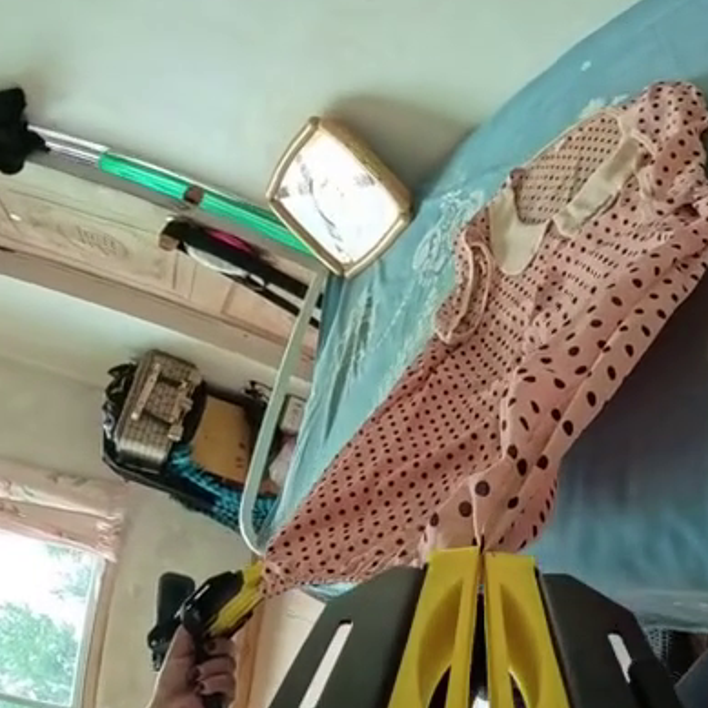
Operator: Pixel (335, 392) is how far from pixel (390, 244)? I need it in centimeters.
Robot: 46.4 cm
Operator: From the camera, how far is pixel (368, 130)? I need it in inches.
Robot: 57.1 in
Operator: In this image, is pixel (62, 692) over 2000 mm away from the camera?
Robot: yep
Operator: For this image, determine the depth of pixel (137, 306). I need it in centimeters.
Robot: 275.3 cm
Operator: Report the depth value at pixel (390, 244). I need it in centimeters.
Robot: 154.1 cm
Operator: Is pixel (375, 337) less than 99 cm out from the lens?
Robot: nope
